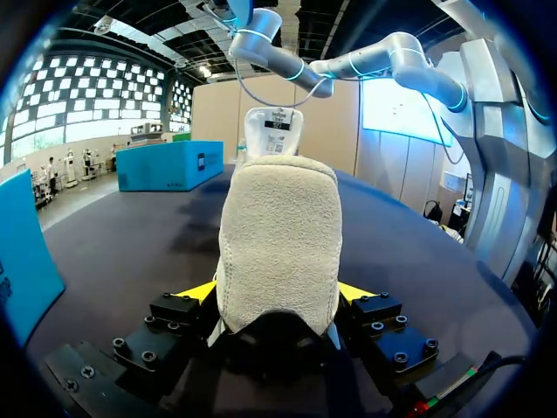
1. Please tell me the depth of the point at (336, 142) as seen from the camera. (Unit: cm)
Approximately 207 centimetres.
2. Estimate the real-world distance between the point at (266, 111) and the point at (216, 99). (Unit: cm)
Approximately 267 centimetres.
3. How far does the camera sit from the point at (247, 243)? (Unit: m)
Approximately 0.08 metres.
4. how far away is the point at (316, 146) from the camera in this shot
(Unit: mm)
Approximately 2158 millimetres.
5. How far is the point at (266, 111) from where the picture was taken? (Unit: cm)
Approximately 20 centimetres.
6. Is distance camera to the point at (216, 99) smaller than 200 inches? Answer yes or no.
Yes.
